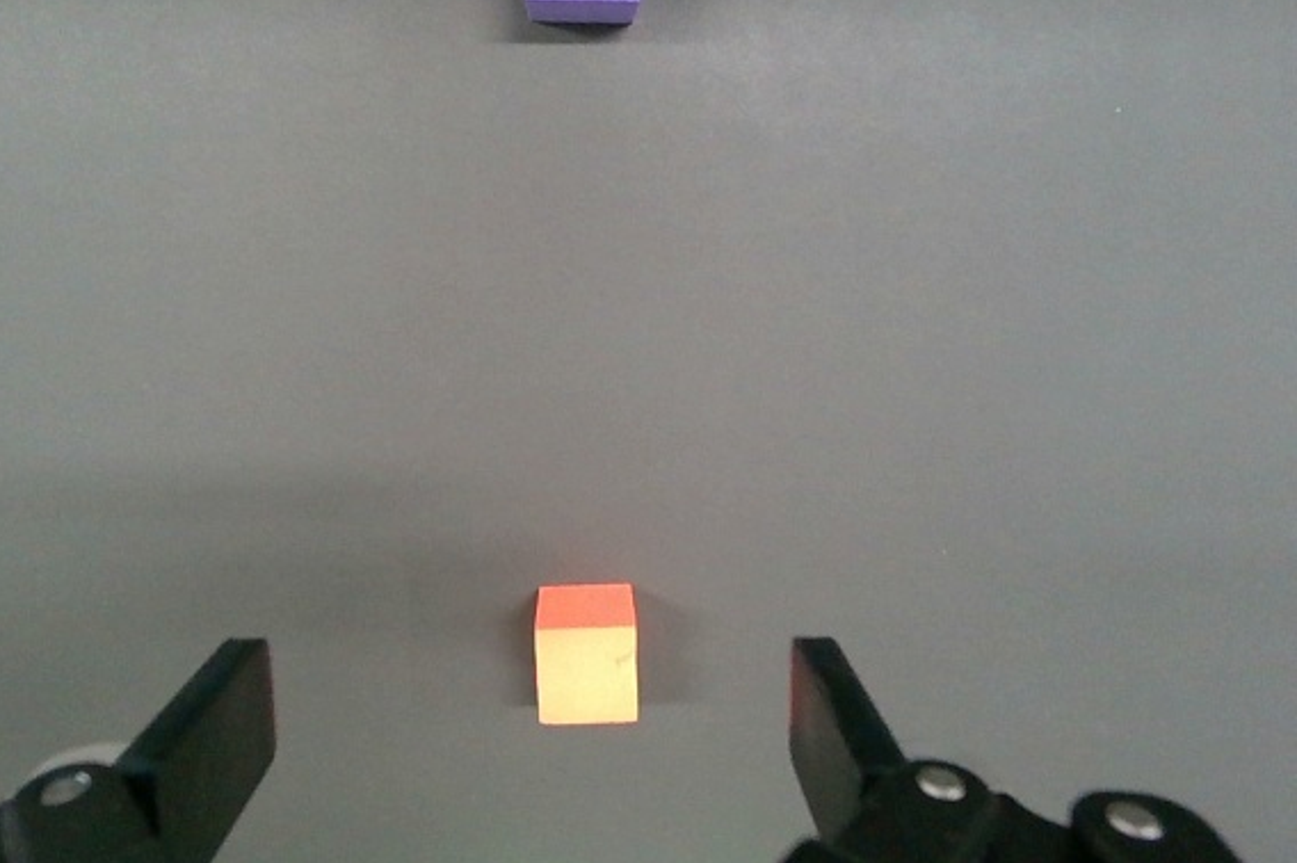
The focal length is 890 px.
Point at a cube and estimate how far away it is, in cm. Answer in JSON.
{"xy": [585, 651], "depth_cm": 53.0}
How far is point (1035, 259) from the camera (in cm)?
54.6
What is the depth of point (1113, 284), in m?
0.548
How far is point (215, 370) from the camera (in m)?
0.561
